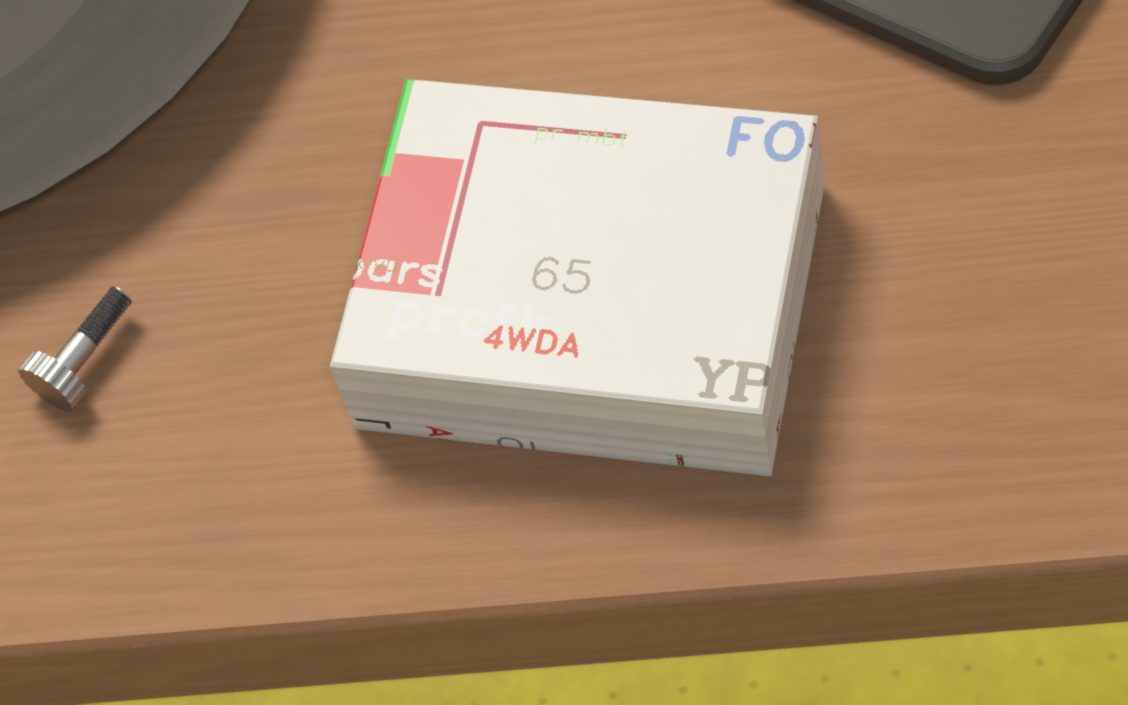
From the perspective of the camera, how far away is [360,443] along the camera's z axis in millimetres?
656

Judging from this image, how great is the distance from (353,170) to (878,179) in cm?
11.7

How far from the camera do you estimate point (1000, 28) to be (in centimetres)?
67.8

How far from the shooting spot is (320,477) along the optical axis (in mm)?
653

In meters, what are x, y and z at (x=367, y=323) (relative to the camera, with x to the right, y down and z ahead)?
(-0.041, -0.006, 0.638)

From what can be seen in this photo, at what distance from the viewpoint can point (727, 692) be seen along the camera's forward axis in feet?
4.265

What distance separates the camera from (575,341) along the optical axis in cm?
62.9

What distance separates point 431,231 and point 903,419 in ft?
0.347

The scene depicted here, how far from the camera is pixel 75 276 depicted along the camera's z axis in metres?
0.687

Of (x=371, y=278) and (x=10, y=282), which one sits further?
(x=10, y=282)

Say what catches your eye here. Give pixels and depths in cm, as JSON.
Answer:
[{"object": "bolt", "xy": [73, 354], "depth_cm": 66.5}]

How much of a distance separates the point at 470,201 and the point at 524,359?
41 mm

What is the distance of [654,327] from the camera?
0.628 meters

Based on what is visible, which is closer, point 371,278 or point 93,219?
point 371,278

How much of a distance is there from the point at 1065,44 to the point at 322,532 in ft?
0.644

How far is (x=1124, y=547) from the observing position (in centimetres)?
62.2

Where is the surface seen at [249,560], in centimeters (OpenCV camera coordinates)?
(-6.5, 4.3, 64.6)
